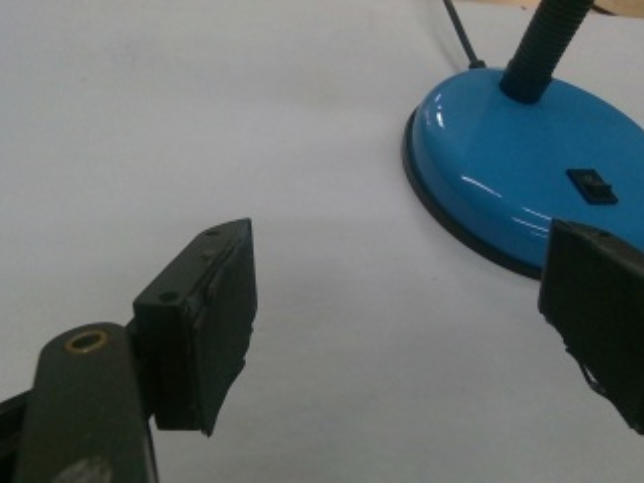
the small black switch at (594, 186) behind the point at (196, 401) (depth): 11.2 cm
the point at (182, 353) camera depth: 6.7 cm
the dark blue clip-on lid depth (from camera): can't see any dark blue clip-on lid
